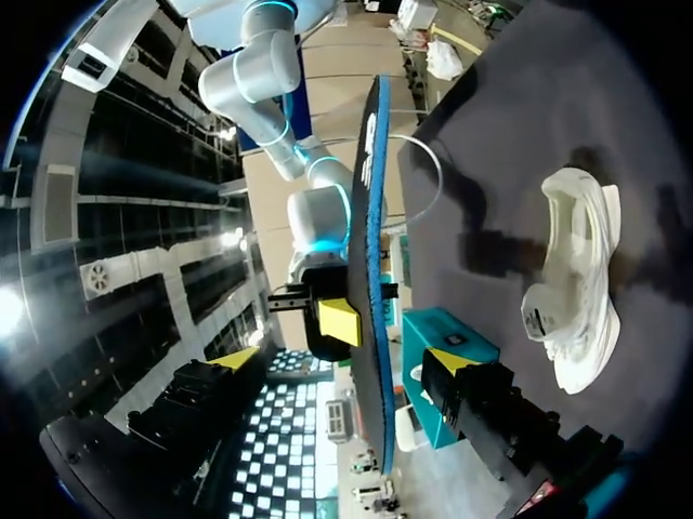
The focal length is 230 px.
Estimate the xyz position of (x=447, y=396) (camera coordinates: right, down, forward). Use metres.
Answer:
(0.041, 0.053, 0.074)

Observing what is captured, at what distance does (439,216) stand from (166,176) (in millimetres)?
6135

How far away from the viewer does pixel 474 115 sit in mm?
367

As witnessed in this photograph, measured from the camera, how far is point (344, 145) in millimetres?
1974

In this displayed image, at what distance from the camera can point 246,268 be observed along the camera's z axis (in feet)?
24.48

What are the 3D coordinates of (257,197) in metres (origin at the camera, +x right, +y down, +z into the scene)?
(-0.850, -0.659, 2.051)

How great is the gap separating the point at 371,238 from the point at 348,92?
2.52 m

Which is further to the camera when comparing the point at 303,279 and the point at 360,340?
the point at 303,279

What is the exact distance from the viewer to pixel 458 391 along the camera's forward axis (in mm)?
68

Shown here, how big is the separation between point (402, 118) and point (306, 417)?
674.5cm

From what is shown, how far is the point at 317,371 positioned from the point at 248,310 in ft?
10.64

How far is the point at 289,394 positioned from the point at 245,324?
2.94 metres

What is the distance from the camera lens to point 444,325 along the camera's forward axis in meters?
0.59

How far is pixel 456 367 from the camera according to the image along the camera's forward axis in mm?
79

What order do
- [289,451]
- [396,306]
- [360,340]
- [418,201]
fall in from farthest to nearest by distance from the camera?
[289,451]
[396,306]
[418,201]
[360,340]

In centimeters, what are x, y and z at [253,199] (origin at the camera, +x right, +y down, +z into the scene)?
(-88.6, -64.1, 205.5)

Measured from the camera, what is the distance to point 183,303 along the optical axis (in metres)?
4.62

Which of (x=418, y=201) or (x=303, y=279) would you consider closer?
(x=303, y=279)

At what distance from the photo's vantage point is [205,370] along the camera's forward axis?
6.8cm

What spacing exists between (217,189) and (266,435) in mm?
7386

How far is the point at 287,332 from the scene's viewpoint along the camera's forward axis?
2.59 m

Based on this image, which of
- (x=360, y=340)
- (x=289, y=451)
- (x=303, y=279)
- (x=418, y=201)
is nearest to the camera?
(x=360, y=340)

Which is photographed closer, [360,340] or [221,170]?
[360,340]
